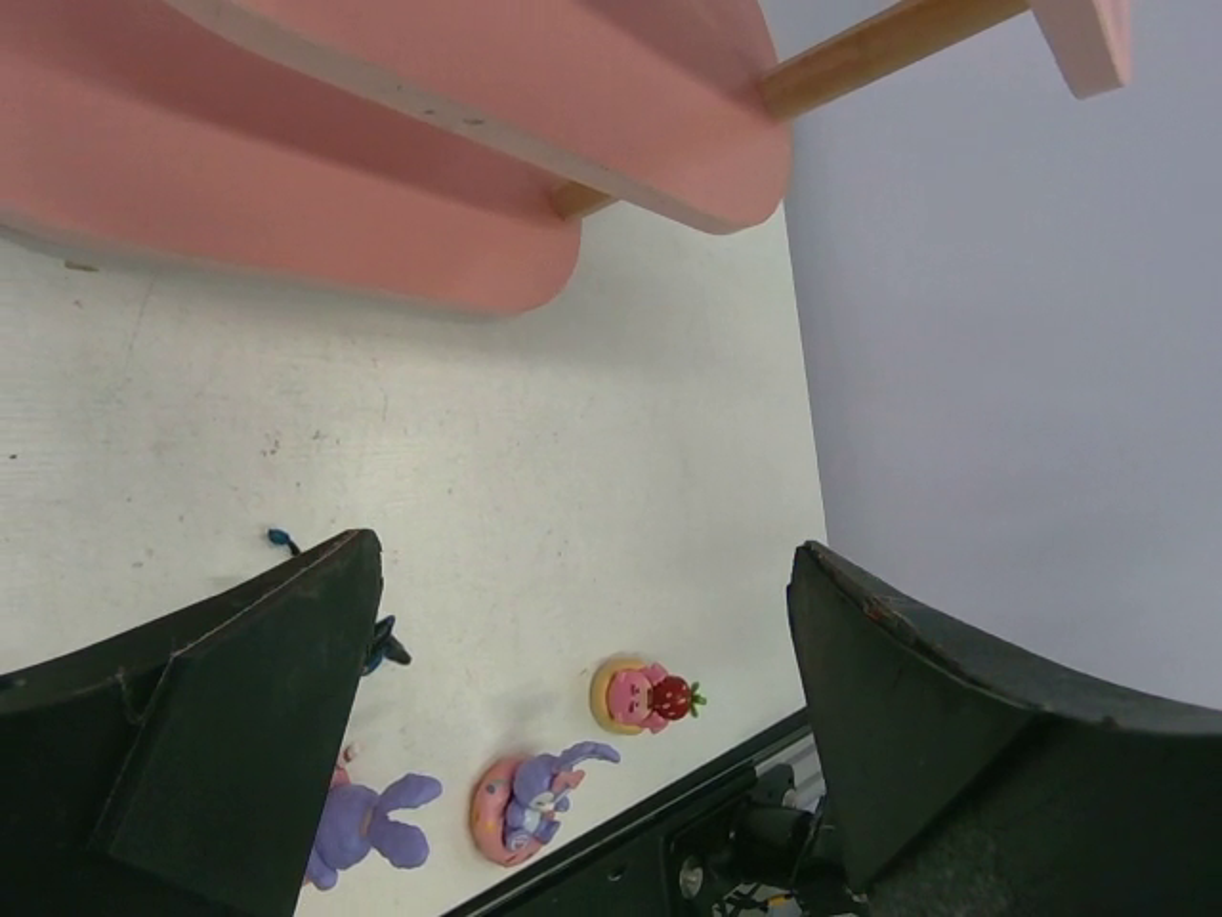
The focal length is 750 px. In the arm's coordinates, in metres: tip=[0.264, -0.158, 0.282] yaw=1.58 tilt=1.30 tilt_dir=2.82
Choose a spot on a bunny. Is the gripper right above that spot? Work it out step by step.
Bunny: pixel (526, 797)
Going straight down, the gripper lands at: (122, 604)
Offset right in the picture ≈ 0.210 m
Offset up in the picture ≈ -0.095 m
Picture right, in the arm's axes = (cos(yaw), sin(yaw)) = (cos(1.58), sin(1.58)) = (-0.009, 1.000)
Picture up, in the arm's axes = (-sin(yaw), cos(yaw)) = (-1.000, -0.009)
Move = offset right × picture right + offset up × picture up = 0.210 × (-0.009, 1.000) + (-0.095) × (-1.000, -0.009) = (0.093, 0.211) m
New position = tip + move = (0.264, -0.158) + (0.093, 0.211) = (0.357, 0.053) m
Distance to move = √(0.093² + 0.211²) = 0.231 m
Lined up (within 0.02 m)? 0.231 ≥ 0.02, so no
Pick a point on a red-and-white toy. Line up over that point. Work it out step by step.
Red-and-white toy: pixel (646, 696)
Going straight down, the gripper lands at: (122, 604)
Offset right in the picture ≈ 0.319 m
Offset up in the picture ≈ -0.042 m
Picture right, in the arm's axes = (cos(yaw), sin(yaw)) = (cos(1.58), sin(1.58)) = (-0.009, 1.000)
Picture up, in the arm's axes = (-sin(yaw), cos(yaw)) = (-1.000, -0.009)
Move = offset right × picture right + offset up × picture up = 0.319 × (-0.009, 1.000) + (-0.042) × (-1.000, -0.009) = (0.039, 0.319) m
New position = tip + move = (0.264, -0.158) + (0.039, 0.319) = (0.303, 0.161) m
Distance to move = √(0.039² + 0.319²) = 0.321 m
Lined up before moving (within 0.02 m)? 0.321 ≥ 0.02, so no
